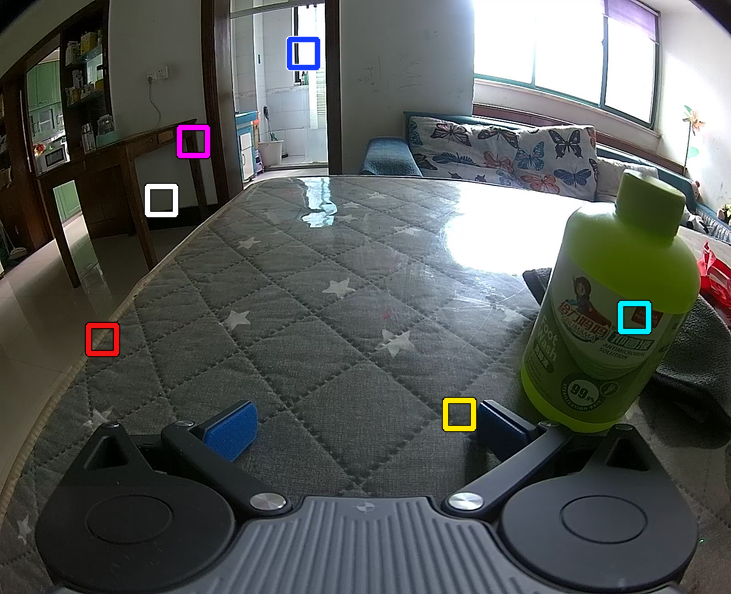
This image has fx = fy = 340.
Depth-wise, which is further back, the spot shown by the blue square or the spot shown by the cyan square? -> The spot shown by the blue square.
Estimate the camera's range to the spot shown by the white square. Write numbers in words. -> Two thousand ninety-nine millimetres.
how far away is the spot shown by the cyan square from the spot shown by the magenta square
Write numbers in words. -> Two thousand four hundred fifty-two millimetres.
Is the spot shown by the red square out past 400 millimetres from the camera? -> No.
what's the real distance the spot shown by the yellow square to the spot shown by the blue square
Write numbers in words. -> Four thousand five hundred fifty-seven millimetres.
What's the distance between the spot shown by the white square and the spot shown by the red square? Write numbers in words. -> Two thousand five hundred two millimetres.
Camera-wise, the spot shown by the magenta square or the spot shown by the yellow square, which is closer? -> The spot shown by the yellow square.
